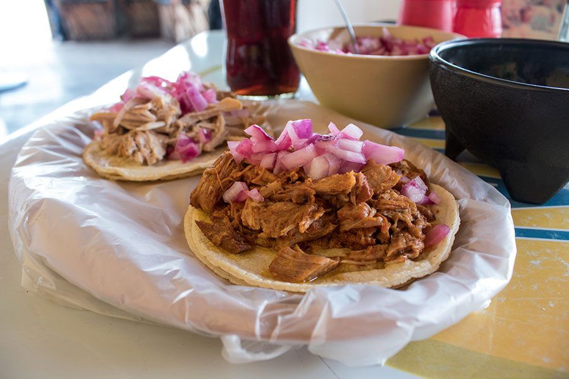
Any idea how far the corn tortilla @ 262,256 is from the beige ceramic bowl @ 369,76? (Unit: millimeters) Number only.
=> 176
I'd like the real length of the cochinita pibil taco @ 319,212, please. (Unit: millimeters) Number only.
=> 148
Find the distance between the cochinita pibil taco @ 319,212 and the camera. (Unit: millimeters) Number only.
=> 368
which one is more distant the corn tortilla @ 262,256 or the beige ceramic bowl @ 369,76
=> beige ceramic bowl
